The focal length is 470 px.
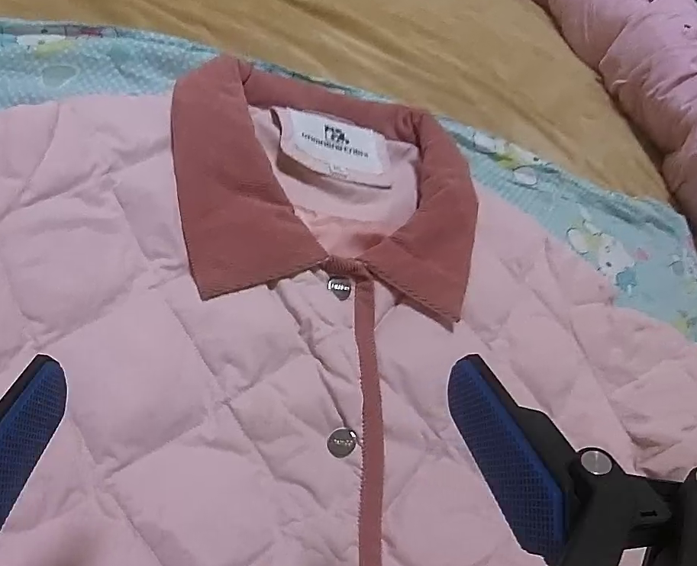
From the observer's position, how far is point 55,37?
0.30 meters

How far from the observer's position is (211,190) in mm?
259

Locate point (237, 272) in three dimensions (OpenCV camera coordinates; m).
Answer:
(-0.060, -0.005, 0.251)

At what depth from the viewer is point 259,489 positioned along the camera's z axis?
20.6 cm

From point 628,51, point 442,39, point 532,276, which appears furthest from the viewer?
point 628,51

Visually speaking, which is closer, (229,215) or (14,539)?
(14,539)

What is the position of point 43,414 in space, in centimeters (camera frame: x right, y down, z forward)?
(-6.7, 3.2, 8.8)

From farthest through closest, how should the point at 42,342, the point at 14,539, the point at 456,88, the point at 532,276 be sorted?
the point at 456,88
the point at 532,276
the point at 42,342
the point at 14,539

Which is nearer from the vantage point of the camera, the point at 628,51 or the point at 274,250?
the point at 274,250

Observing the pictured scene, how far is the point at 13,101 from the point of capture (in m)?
0.26

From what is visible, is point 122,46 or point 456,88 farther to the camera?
point 456,88

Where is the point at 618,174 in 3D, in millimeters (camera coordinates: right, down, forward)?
(408, -144, 602)

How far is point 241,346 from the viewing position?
0.776 feet

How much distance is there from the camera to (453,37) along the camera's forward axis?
609 mm

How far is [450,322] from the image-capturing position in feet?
0.98

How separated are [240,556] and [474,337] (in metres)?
0.19

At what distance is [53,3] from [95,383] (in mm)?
382

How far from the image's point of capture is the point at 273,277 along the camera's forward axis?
0.851 feet

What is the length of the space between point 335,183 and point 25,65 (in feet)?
0.87

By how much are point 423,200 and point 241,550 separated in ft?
0.82

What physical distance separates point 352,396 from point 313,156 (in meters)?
0.17

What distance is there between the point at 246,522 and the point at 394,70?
44.9 centimetres

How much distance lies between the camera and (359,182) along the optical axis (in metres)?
0.33
